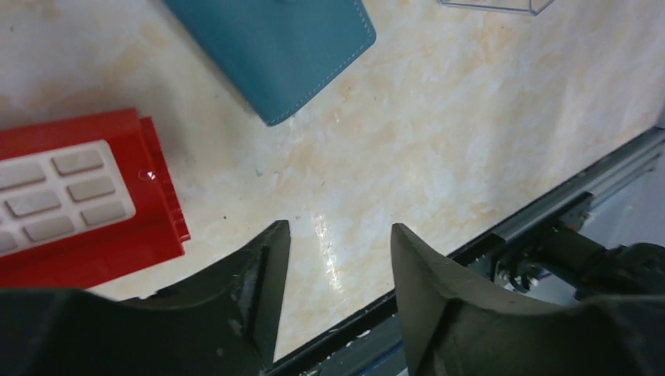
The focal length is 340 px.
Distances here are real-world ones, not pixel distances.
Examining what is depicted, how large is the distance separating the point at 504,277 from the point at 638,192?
1.240ft

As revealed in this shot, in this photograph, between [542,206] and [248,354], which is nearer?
[248,354]

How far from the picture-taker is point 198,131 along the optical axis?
170 mm

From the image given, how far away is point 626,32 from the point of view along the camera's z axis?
0.339 metres

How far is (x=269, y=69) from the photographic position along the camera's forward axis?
15.4cm

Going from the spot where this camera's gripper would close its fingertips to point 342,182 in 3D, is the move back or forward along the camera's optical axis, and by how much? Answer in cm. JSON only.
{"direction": "forward", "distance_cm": 8.6}

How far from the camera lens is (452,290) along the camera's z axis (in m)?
0.076

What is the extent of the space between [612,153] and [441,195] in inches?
14.63

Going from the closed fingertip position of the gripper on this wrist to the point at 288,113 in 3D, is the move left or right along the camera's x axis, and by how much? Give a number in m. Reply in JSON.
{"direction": "left", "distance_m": 0.025}

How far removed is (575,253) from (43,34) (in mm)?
506

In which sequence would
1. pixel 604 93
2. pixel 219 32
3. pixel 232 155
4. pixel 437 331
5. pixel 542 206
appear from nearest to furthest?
pixel 437 331, pixel 219 32, pixel 232 155, pixel 604 93, pixel 542 206

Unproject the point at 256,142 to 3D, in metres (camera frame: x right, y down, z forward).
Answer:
(-0.046, -0.025, 0.189)

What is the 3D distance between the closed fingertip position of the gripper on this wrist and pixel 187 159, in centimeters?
8.8

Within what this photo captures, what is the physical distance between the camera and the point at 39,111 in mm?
135

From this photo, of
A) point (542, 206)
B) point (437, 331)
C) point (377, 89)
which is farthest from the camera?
point (542, 206)

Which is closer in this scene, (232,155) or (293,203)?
(232,155)

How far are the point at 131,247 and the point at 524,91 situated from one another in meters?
0.317

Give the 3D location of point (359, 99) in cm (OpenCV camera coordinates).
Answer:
(1.3, -5.5, 21.1)

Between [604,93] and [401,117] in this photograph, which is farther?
[604,93]

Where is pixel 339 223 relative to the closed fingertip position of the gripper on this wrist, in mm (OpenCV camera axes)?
(1, 7, 104)

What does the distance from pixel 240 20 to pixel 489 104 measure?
0.717 ft

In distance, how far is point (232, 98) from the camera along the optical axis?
17.2 centimetres

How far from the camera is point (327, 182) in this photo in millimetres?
229

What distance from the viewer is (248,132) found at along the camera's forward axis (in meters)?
0.184

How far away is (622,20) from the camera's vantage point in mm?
327

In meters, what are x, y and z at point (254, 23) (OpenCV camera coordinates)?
(-0.035, -0.070, 0.142)

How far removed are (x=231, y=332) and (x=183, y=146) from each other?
0.412 feet
